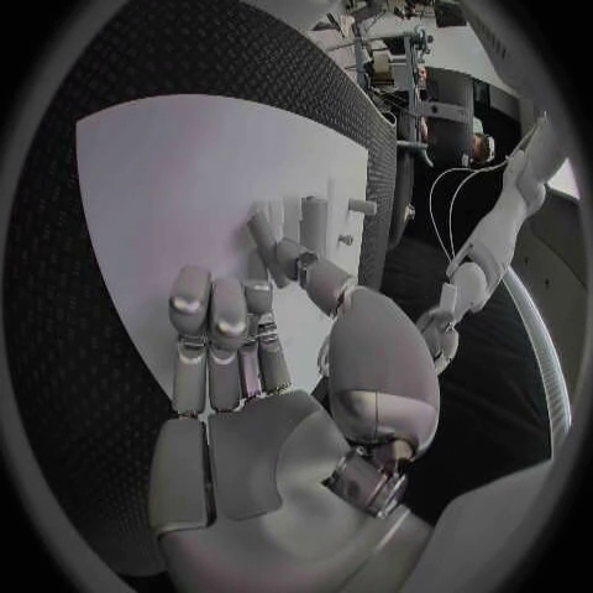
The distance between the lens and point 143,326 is 8.0 centimetres.
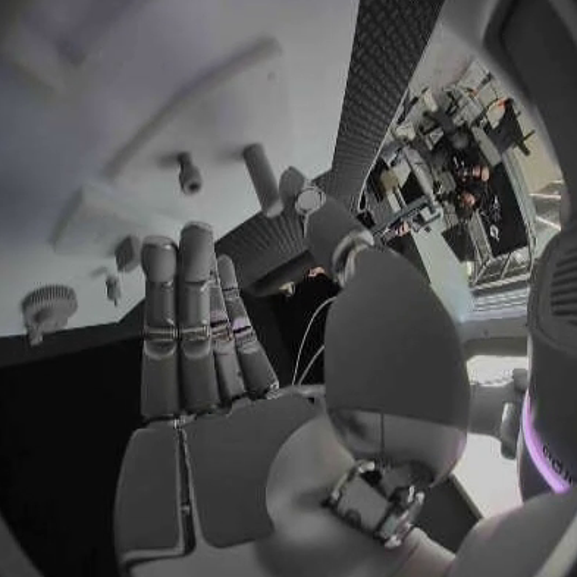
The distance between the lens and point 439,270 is 262.6 centimetres.
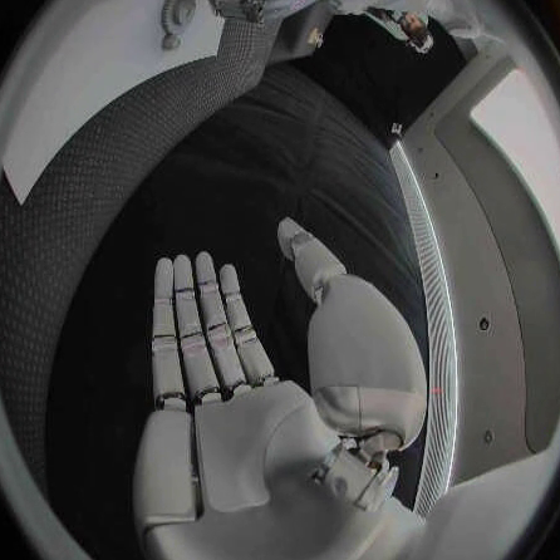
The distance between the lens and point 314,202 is 81.7 centimetres.
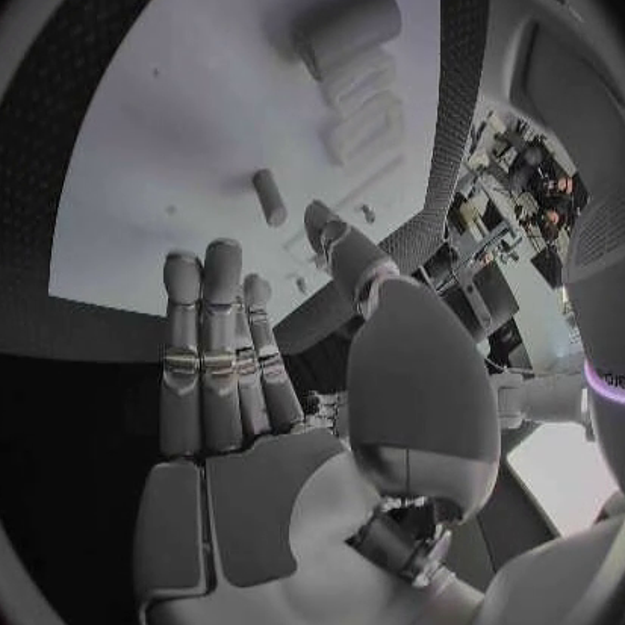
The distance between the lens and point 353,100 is 12.7 centimetres.
